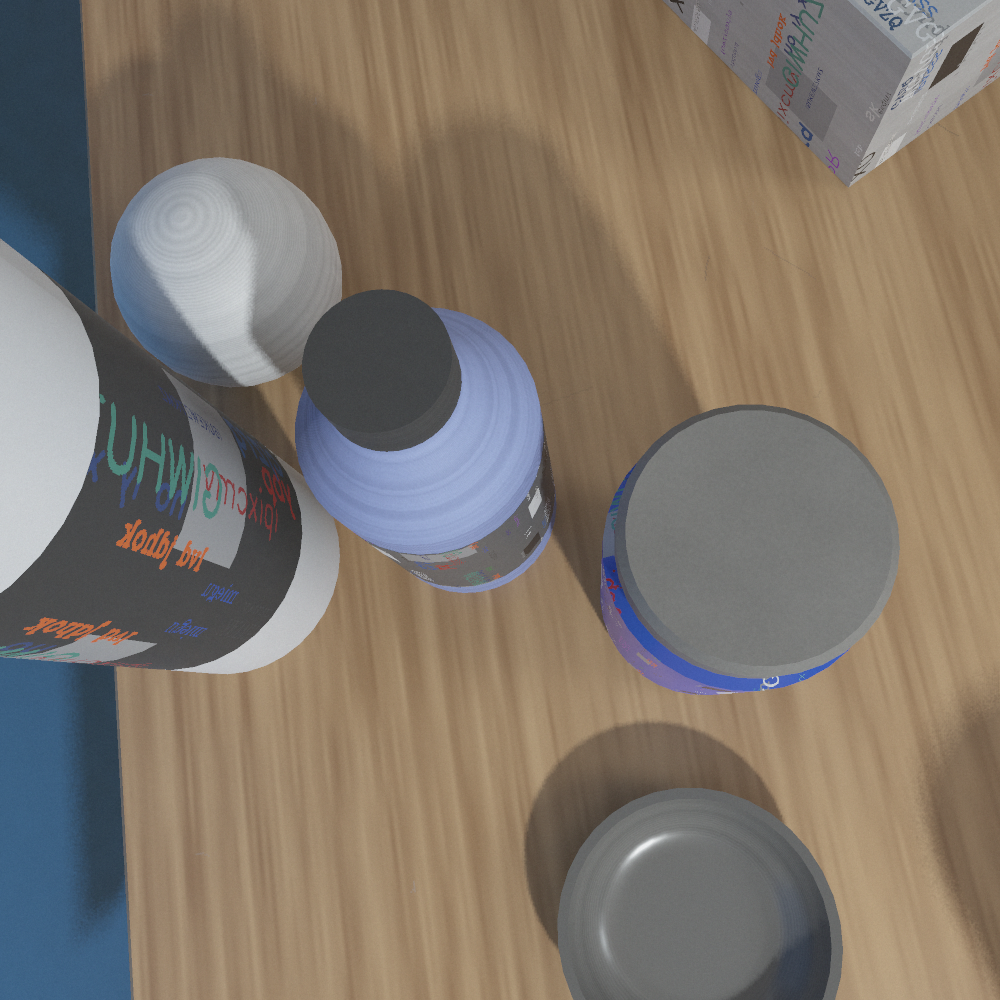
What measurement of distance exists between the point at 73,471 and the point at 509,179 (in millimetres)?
223

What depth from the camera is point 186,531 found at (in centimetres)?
19.0

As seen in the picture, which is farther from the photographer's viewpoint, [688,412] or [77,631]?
[688,412]

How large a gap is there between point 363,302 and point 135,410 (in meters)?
0.048

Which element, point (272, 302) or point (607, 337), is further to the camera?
point (607, 337)

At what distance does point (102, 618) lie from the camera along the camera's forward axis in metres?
0.181

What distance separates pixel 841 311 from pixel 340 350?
0.648ft

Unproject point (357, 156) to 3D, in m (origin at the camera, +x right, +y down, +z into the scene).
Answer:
(-0.054, -0.130, 0.334)

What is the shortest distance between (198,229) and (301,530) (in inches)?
3.58

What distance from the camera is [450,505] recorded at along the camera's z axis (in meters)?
0.197

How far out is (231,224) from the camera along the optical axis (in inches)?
9.97

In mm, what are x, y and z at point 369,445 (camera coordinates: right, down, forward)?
(-26, -11, 179)

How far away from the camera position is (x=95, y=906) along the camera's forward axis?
522 mm

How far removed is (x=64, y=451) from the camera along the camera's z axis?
145 millimetres

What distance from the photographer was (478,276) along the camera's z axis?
31.7 centimetres

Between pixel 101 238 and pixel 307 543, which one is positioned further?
pixel 101 238

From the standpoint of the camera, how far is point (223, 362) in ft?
0.883
